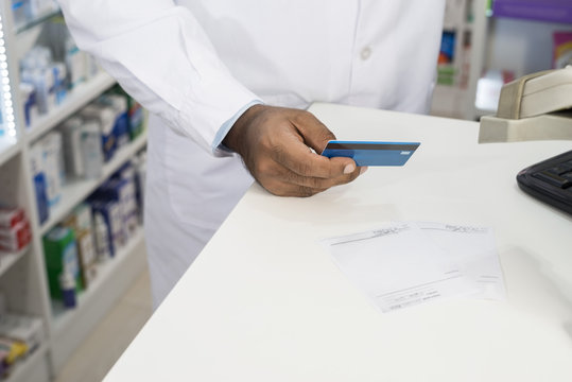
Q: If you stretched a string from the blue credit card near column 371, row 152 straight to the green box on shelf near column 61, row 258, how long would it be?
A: Approx. 0.87 m.
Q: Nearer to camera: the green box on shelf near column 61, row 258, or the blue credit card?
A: The blue credit card.
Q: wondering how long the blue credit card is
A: Approx. 0.09 m.
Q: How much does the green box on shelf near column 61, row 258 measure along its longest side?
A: Approx. 0.11 m.
